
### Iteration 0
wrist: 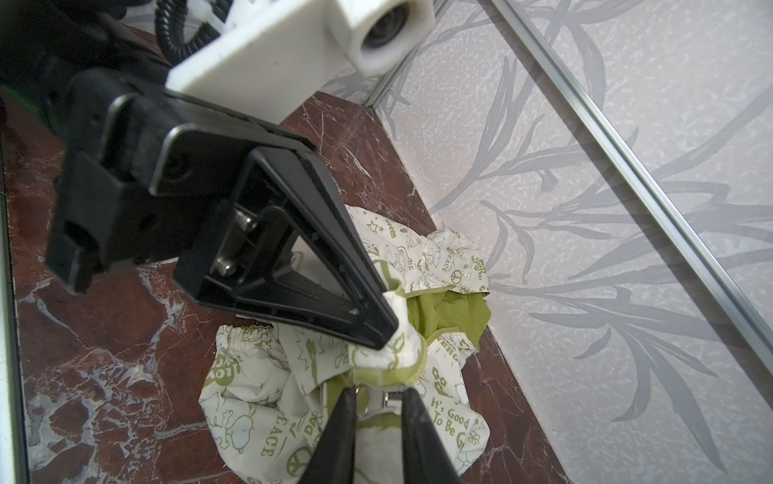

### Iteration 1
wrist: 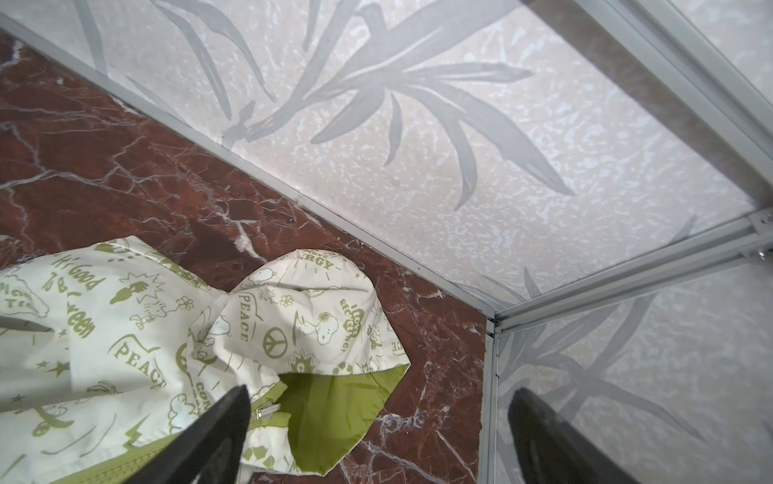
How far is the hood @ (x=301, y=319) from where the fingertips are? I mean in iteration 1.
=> That's about 23.8 centimeters.
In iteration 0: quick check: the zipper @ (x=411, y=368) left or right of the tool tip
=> Right, that's it.
